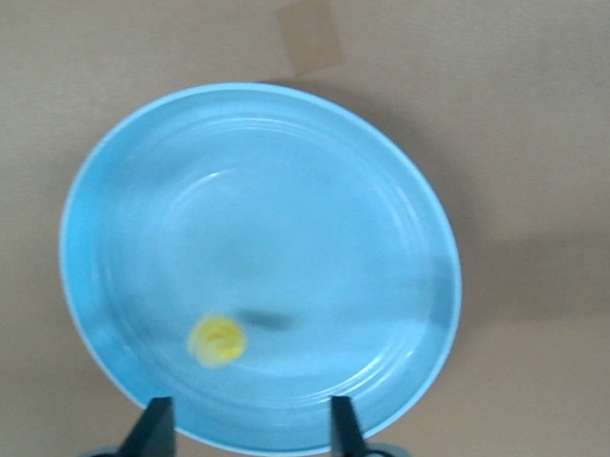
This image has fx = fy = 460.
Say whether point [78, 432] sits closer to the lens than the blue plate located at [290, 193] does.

Nope

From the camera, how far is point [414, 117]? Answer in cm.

20.9cm

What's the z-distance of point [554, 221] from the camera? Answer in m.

0.215m

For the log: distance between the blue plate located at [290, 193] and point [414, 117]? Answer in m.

0.066m

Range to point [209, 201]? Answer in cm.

23.0cm

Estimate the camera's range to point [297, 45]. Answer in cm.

20.7cm

